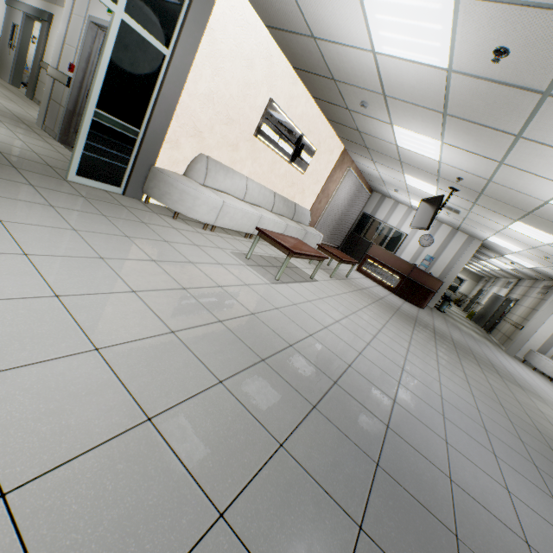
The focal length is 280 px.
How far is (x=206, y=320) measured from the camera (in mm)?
2262

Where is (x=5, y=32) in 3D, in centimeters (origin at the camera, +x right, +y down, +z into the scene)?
(-886, -798, 904)

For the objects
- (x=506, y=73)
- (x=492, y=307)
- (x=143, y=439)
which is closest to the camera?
(x=143, y=439)

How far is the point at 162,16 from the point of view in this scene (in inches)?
135

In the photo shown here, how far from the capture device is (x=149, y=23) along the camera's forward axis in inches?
133

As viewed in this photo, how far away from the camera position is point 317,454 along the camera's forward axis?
5.19ft

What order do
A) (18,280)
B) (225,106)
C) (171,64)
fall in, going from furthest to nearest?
(225,106) → (171,64) → (18,280)

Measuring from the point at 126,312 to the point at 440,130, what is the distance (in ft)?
17.7

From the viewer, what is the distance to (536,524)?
6.56ft

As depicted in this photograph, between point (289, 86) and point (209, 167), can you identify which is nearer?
point (209, 167)

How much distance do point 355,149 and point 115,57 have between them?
669 centimetres

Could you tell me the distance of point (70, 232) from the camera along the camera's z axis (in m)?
2.43

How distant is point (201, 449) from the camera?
1.27 meters

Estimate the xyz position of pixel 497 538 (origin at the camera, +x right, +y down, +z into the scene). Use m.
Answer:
(1.35, 1.60, 1.69)

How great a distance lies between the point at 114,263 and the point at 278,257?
376cm

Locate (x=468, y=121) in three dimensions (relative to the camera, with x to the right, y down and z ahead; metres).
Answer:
(2.78, -2.24, 4.00)

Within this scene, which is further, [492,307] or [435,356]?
[492,307]

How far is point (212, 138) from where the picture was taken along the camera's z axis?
16.0 ft

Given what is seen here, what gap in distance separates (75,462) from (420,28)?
14.3 ft

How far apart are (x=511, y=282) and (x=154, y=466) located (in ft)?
68.3

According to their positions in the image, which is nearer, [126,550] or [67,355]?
[126,550]

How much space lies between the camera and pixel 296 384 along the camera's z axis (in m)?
2.09

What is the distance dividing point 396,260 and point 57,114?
383 inches
